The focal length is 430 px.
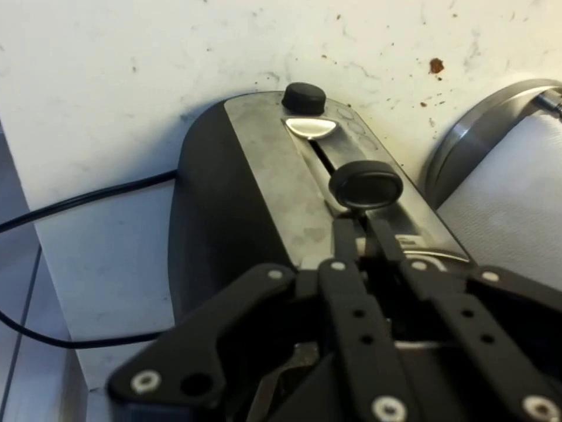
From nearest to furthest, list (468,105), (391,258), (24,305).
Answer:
(391,258) → (468,105) → (24,305)

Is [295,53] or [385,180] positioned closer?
[385,180]

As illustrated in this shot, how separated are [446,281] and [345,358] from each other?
0.05m

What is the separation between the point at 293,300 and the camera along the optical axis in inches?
4.63

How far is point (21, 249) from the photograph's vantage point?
2.190 ft

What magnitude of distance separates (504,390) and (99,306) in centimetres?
39.6

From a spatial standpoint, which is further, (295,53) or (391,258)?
(295,53)

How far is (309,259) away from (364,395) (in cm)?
11.4

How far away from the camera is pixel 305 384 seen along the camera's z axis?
0.283 ft

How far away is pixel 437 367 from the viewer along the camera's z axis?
9.0 cm

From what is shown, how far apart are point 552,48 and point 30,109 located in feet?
1.32

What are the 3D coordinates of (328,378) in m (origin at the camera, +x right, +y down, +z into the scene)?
(0.010, 0.034, 0.087)

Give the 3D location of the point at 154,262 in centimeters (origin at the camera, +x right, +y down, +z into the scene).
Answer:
(-11.4, 4.7, 38.9)

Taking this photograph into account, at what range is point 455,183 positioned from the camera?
15.84 inches

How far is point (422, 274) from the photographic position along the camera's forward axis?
4.87 inches

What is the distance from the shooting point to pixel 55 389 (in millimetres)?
485

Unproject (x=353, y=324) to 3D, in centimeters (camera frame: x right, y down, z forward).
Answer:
(1.6, 2.5, 9.4)

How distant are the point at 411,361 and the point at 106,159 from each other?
0.28 m

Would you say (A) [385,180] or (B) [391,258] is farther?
(A) [385,180]

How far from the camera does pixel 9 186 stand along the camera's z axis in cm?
78.5

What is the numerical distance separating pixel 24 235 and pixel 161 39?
0.55 meters

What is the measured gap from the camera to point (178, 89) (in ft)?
0.98

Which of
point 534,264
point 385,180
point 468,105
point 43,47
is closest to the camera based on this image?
point 385,180
